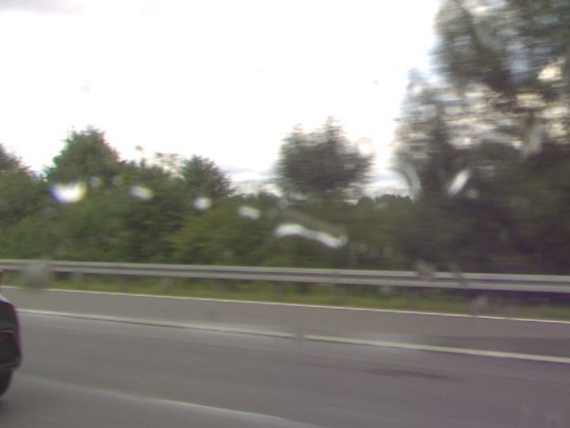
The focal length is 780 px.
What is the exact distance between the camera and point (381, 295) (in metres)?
20.6

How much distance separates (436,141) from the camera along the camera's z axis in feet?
61.8

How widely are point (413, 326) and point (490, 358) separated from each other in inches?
127

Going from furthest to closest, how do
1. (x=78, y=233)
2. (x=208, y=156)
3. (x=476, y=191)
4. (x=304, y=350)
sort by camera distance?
(x=208, y=156), (x=78, y=233), (x=476, y=191), (x=304, y=350)

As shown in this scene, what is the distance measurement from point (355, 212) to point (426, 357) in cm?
1310

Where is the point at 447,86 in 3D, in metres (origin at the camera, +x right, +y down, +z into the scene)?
(3.57, -2.70, 16.84)

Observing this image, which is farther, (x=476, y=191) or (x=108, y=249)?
(x=108, y=249)

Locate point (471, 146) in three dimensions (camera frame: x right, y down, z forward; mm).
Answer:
(4245, -1504, 17395)

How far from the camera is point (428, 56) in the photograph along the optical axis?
56.1 ft

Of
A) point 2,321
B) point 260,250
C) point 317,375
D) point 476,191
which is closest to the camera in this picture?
point 2,321

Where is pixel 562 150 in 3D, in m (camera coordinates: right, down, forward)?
(6.49, -1.44, 17.52)

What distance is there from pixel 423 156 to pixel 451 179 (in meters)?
0.84

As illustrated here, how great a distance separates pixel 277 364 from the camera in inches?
363

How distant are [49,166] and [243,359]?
60.1 meters

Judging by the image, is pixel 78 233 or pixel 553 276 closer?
pixel 553 276

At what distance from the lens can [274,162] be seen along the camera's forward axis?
24.6m

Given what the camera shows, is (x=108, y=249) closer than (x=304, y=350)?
No

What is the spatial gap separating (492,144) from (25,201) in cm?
4596

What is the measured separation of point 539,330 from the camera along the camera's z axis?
11.6 metres

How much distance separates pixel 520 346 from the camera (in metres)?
9.95

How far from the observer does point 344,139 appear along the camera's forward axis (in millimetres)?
25685

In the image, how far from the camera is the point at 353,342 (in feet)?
35.3

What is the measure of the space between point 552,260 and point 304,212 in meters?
9.51
